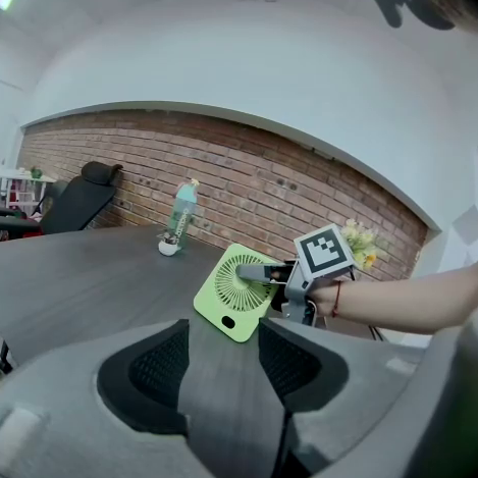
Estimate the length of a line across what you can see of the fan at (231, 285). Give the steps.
Actual size ≈ 13.6 cm
Edges: (210, 271), (267, 308)
Size in pixels = √((267 − 210)² + (308 − 271)²) = 68 px
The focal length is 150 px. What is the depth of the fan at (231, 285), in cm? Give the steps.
Depth = focal length × actual size / size in pixels = 150 × 13.6 / 68 = 30.0 cm
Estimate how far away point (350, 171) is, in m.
0.679
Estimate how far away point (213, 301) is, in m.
0.295
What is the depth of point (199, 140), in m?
0.767
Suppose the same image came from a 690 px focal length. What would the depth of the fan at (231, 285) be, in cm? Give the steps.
Depth = focal length × actual size / size in pixels = 690 × 13.6 / 68 = 138.0 cm
